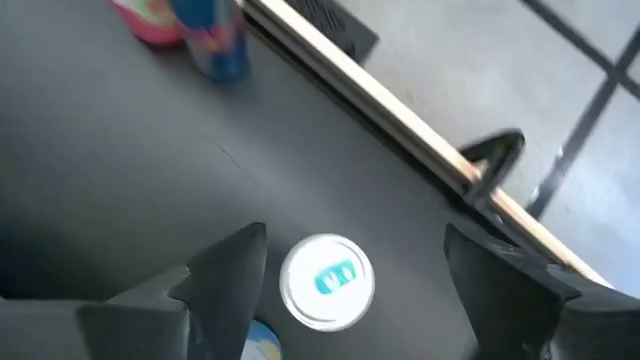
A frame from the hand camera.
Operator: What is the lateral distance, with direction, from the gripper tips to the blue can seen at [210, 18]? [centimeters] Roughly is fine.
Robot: left by 9
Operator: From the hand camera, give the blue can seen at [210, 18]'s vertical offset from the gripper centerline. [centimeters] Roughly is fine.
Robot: up by 9
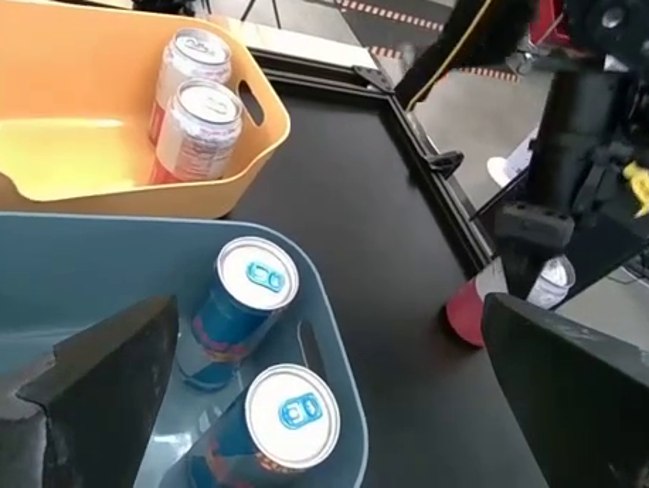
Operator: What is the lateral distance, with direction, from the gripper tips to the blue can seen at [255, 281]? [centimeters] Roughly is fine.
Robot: left by 3
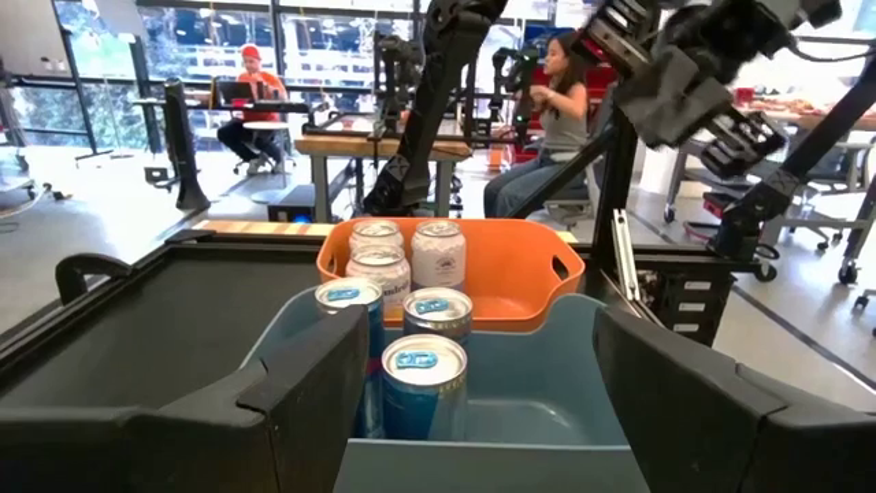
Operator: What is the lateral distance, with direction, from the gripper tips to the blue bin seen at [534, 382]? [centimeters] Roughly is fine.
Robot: right by 8
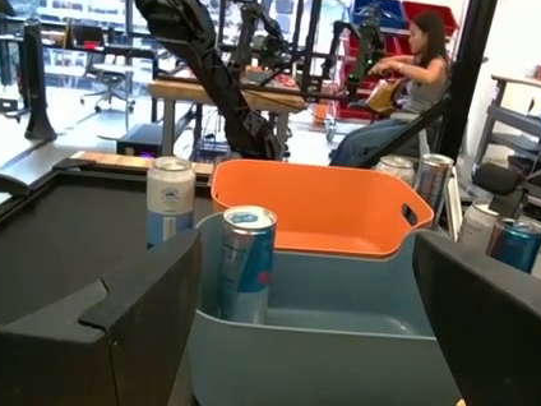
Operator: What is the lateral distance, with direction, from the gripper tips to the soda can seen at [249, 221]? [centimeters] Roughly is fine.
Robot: left by 3
